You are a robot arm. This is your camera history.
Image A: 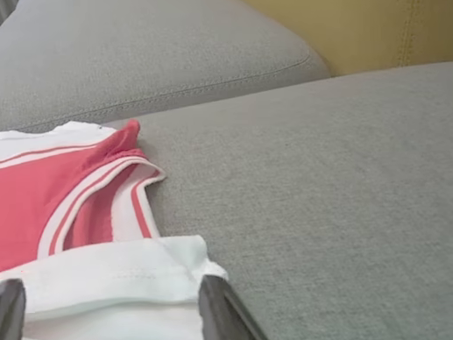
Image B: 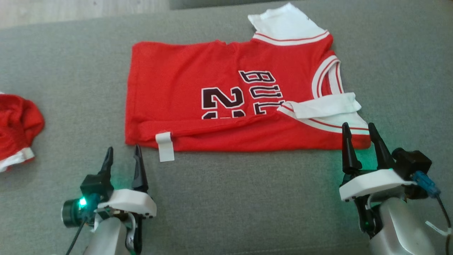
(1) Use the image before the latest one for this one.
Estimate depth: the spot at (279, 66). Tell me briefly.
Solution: The spot at (279, 66) is at a depth of 0.588 m.
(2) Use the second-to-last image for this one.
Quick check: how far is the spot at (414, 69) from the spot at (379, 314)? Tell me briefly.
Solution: Straight-line distance, the spot at (414, 69) to the spot at (379, 314): 0.308 m.
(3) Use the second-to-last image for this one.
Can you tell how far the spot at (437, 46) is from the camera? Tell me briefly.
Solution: The spot at (437, 46) lies at roughly 0.550 m from the camera.
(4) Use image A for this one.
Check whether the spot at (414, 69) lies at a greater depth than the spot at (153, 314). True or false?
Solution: True.
